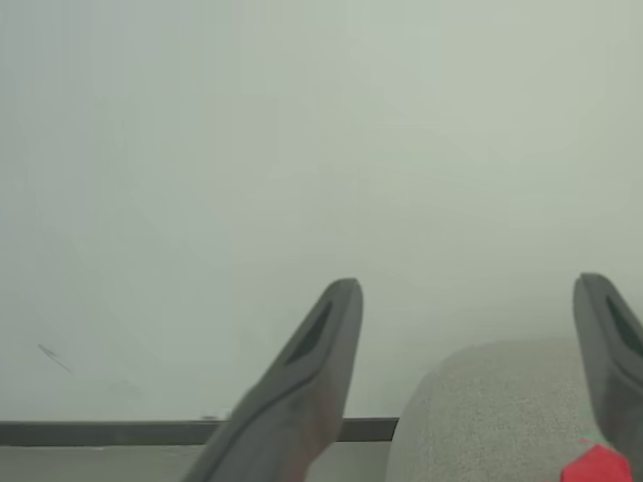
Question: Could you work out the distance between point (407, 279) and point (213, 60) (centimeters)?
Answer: The distance is about 31.4 cm.

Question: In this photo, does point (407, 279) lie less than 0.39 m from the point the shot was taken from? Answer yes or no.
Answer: no

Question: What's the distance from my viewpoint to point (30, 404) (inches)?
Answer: About 33.1 in from the camera.

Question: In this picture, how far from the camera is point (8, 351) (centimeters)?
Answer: I'd estimate 80.0 cm.

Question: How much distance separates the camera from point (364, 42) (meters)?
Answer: It's about 0.533 m away.

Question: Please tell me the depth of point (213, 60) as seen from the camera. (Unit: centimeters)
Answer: It's 57.3 cm away.

